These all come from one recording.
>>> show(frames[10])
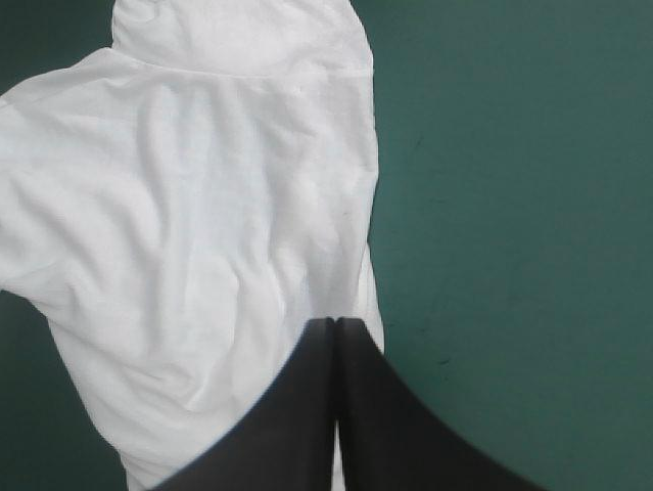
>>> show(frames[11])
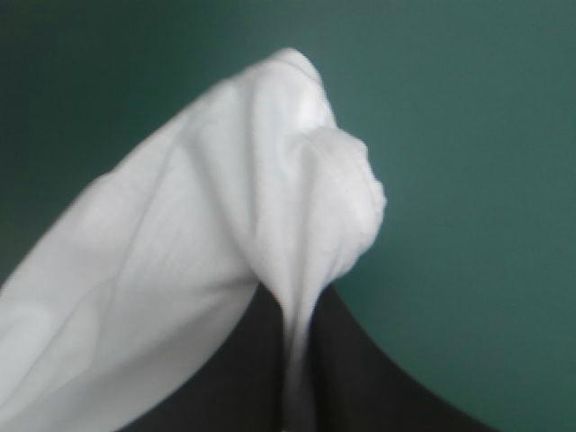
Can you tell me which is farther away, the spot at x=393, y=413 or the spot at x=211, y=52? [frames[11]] The spot at x=211, y=52
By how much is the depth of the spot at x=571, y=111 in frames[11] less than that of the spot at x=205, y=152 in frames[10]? 12.8cm
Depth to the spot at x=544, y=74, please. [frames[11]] 23.1cm
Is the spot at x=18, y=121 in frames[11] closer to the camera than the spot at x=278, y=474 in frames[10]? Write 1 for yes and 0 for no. 0
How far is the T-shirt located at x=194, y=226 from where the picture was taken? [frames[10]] 34.7cm
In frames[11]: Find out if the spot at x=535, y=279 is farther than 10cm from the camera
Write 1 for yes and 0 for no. 1
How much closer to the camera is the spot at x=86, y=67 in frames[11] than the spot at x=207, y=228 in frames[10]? 10.5cm
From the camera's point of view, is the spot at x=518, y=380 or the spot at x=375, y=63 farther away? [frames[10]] The spot at x=375, y=63
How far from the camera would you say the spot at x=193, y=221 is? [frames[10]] 34.8cm
